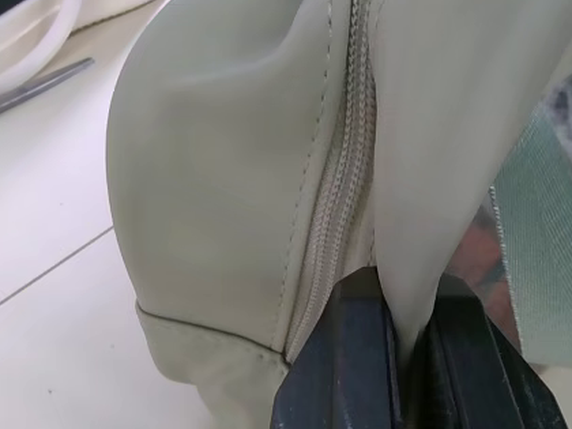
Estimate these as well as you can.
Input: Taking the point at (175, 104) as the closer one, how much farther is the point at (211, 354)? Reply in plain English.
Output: 0.029 m farther.
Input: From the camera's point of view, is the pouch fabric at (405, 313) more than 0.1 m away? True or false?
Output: false
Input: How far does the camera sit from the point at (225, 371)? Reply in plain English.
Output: 0.137 m from the camera.
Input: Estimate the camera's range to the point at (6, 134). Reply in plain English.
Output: Looks like 0.350 m.
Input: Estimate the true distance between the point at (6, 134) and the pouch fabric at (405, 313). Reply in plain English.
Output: roughly 0.338 m
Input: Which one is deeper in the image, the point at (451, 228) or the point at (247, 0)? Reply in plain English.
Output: The point at (247, 0) is more distant.
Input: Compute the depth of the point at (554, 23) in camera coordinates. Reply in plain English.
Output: Depth: 0.070 m.
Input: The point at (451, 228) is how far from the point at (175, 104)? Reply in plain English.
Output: About 0.060 m, straight-line.
